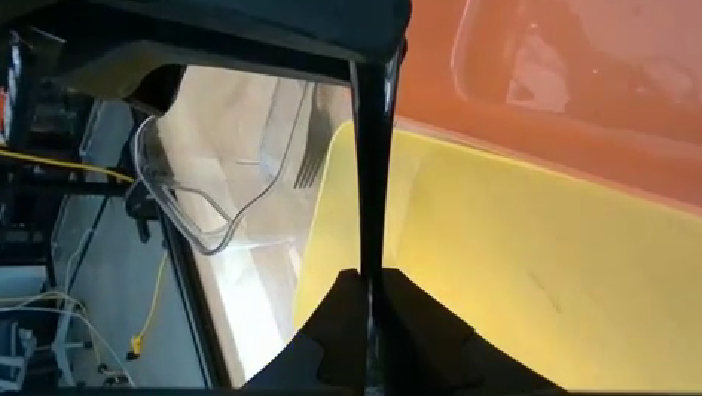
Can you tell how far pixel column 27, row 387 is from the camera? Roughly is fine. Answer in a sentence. The distance from the camera to pixel column 27, row 387 is 345 centimeters.
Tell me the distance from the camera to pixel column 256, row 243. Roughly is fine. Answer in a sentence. Along the camera's viewing axis, pixel column 256, row 243 is 43 centimeters out.
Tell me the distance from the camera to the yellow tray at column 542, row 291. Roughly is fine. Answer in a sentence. The yellow tray at column 542, row 291 appears at a camera distance of 24 centimeters.
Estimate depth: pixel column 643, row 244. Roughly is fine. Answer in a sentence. The camera is separated from pixel column 643, row 244 by 21 centimeters.
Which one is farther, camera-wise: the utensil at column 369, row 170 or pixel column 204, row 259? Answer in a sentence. Between the utensil at column 369, row 170 and pixel column 204, row 259, the object deeper in the scene is pixel column 204, row 259.
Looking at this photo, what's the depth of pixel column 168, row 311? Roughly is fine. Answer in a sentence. In camera coordinates, pixel column 168, row 311 has a depth of 260 centimeters.
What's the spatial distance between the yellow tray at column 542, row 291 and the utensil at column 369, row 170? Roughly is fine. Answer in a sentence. The distance of the yellow tray at column 542, row 291 from the utensil at column 369, row 170 is about 18 centimeters.
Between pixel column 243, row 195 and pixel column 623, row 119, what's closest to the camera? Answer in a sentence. Looking at pixel column 243, row 195 and pixel column 623, row 119, what sits nearer the lens is pixel column 623, row 119.
